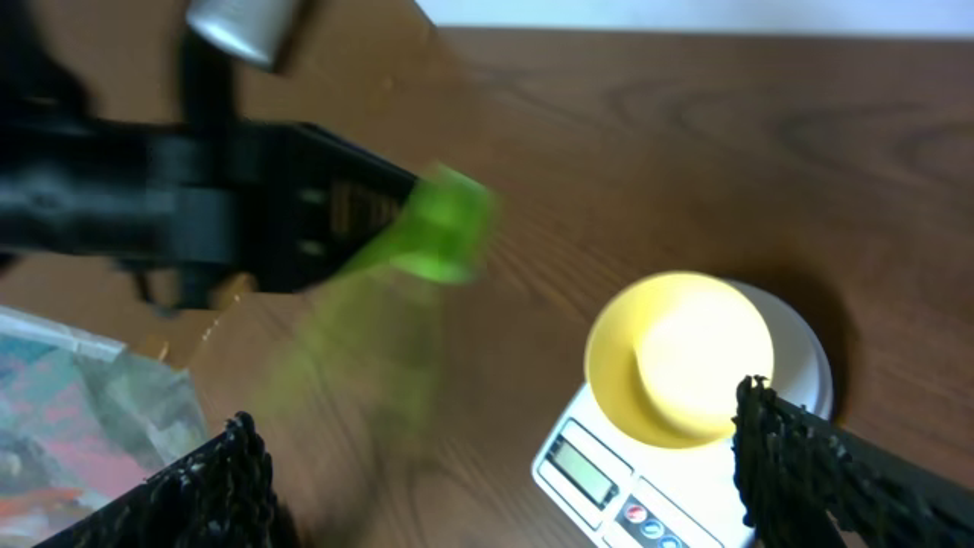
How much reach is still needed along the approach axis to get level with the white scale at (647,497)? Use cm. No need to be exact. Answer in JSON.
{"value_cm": 18}

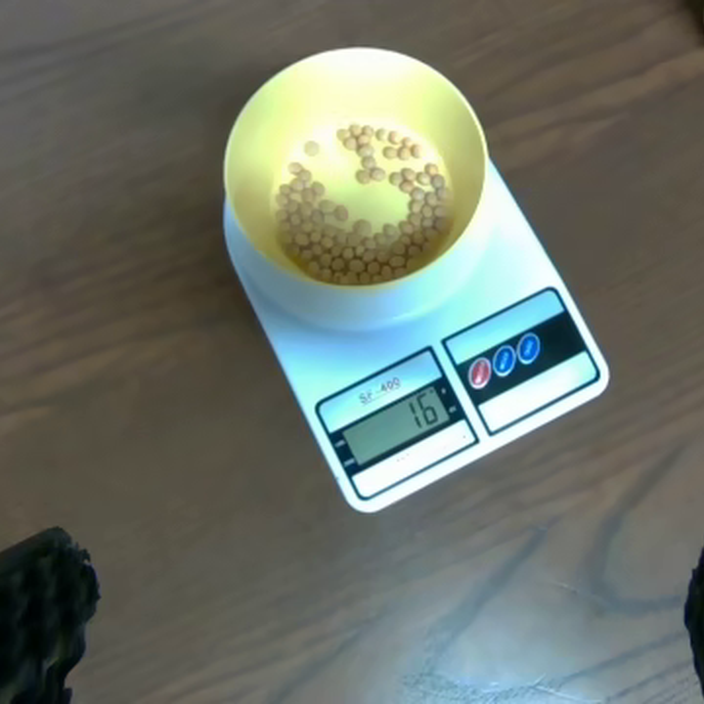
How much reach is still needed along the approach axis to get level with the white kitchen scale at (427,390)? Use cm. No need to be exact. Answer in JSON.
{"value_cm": 21}

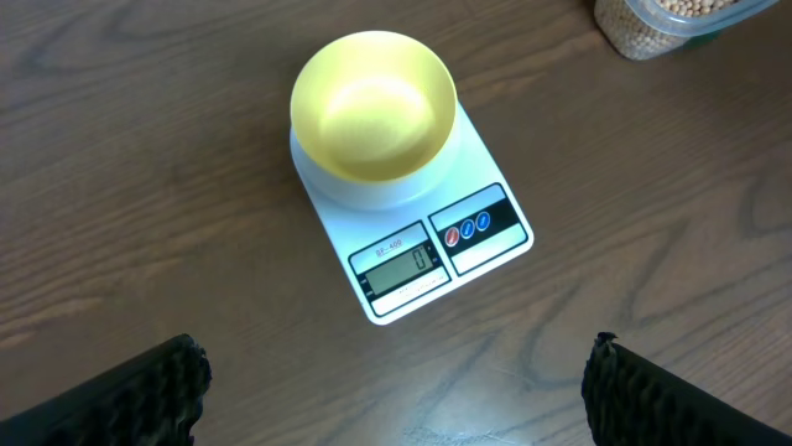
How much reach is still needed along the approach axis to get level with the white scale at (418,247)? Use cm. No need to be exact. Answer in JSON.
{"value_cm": 21}

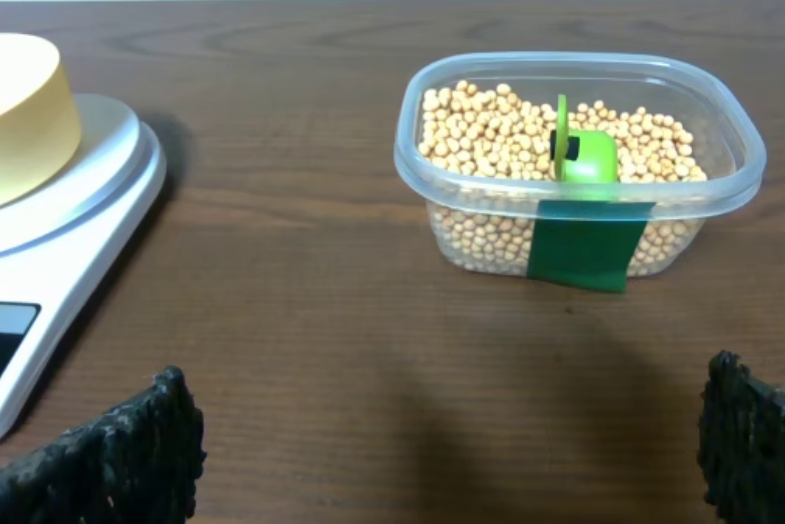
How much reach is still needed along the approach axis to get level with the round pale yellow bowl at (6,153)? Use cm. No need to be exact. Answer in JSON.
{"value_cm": 15}

